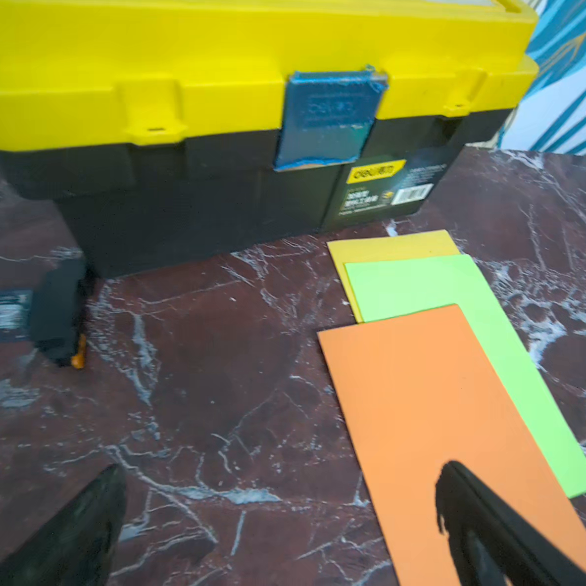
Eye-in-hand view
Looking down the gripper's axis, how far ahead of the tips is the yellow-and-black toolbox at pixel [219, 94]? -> Something like 4.9in.
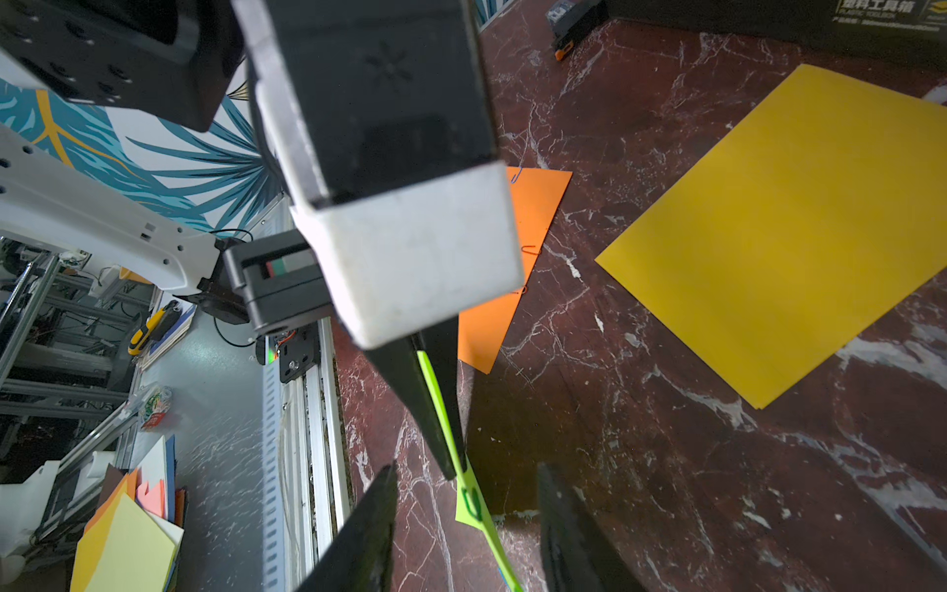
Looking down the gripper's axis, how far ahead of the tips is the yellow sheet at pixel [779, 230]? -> Something like 6.7in.
